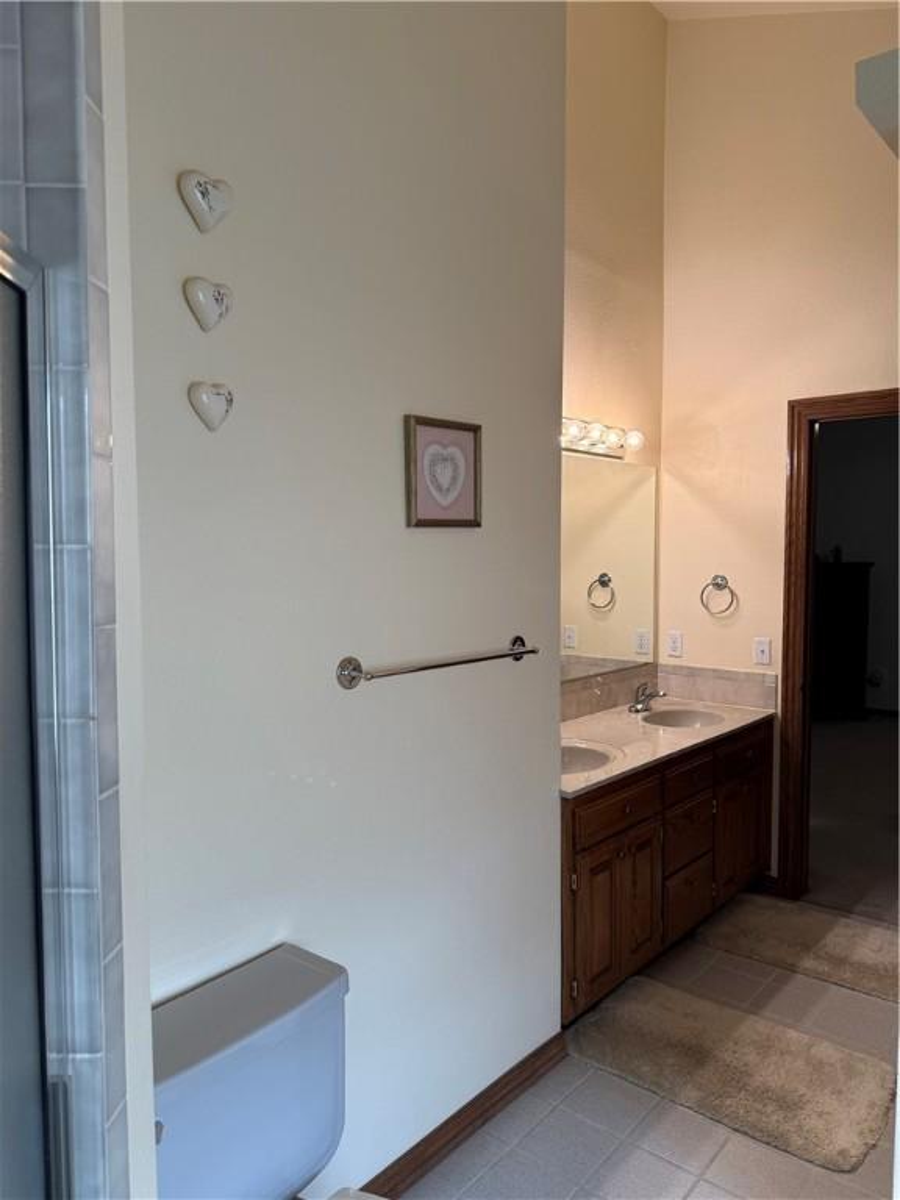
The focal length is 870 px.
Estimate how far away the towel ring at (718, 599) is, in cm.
379.1
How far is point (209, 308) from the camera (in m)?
1.53
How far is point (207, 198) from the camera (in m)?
1.52
